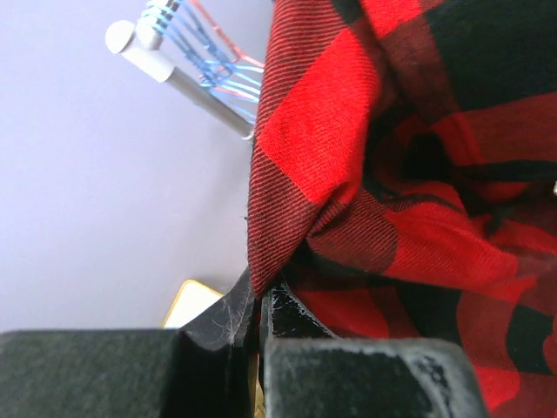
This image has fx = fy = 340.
**Question:** Q: distance between the cloth at <348, 131> and the spot at pixel <119, 210> in cm?
**Answer:** 61.0

**Question:** Along the viewing direction, how far away is the spot at pixel <85, 111> in cm?
**Answer:** 54.2

**Question:** Is the cloth at <348, 131> nearer the camera than the spot at pixel <278, 313>, or is it the reverse?
**Answer:** spot at pixel <278, 313>

**Question:** Which one is more distant from the lens: the spot at pixel <119, 210> or the spot at pixel <91, 56>?
**Answer:** spot at pixel <119, 210>

**Question:** Please report the distance between the lens and the spot at pixel <11, 185>. I need it in cm.
**Answer:** 50.6

**Question:** Is the spot at pixel <154, 273> or the spot at pixel <342, 157> the nearer one?
**Answer:** spot at pixel <342, 157>

